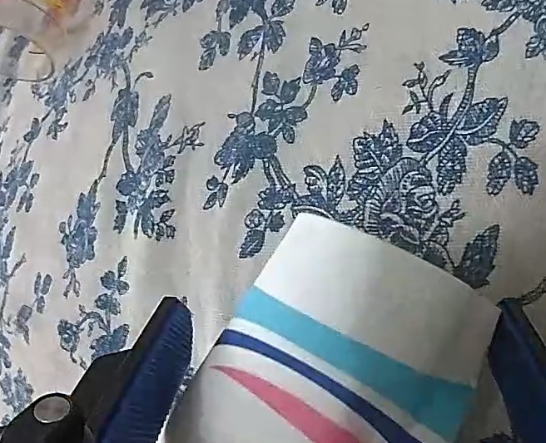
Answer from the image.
Input: which is nearer, the point at (x=328, y=73) or the paper cup at (x=318, y=416)
Reply in plain English.
Output: The paper cup at (x=318, y=416), I think.
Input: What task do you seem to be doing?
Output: Handling a cup
Input: the depth at the point at (x=224, y=64)? Answer in cm. Round it. Reply in plain English.
Output: 20 cm, roughly.
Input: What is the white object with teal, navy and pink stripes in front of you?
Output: It looks like a paper cup.
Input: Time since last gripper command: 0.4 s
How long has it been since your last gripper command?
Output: It has been 0.4 s since my last gripper command.
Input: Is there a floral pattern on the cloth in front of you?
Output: Yes, there is.
